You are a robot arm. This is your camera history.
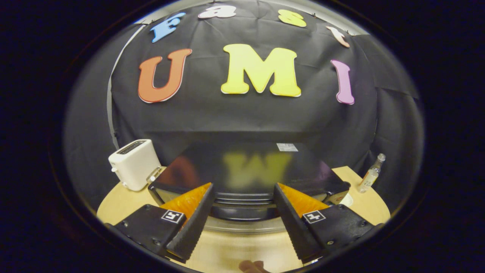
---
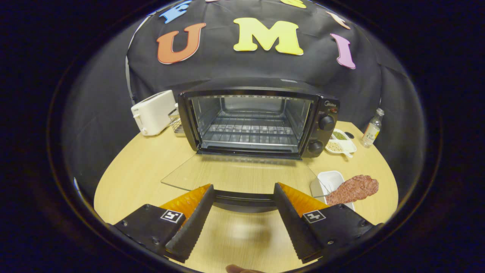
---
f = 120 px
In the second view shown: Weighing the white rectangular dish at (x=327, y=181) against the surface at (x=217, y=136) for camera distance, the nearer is the white rectangular dish at (x=327, y=181).
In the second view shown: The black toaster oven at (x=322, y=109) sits 20 centimeters from the camera.
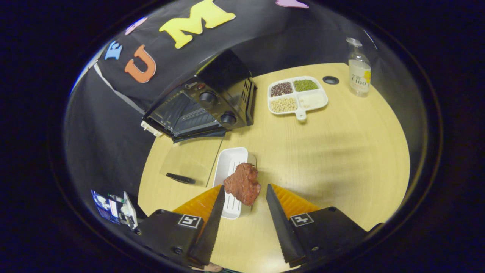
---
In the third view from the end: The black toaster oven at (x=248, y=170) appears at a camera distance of 20 centimeters.
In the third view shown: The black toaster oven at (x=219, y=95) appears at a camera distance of 21 centimeters.
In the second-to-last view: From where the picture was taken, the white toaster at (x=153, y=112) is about 37 centimeters away.
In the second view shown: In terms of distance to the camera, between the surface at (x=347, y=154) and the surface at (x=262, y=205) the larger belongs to the surface at (x=347, y=154).
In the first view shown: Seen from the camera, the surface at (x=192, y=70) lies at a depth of 40 centimeters.
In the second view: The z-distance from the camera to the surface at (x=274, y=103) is 43 centimeters.
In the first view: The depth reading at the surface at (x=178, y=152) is 51 centimeters.
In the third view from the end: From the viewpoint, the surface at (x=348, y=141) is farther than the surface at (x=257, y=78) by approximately 12 centimeters.
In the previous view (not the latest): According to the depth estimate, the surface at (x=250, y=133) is 35 centimeters from the camera.
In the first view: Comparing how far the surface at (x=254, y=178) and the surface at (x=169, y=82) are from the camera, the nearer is the surface at (x=254, y=178).
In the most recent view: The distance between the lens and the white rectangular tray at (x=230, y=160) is 27 centimeters.
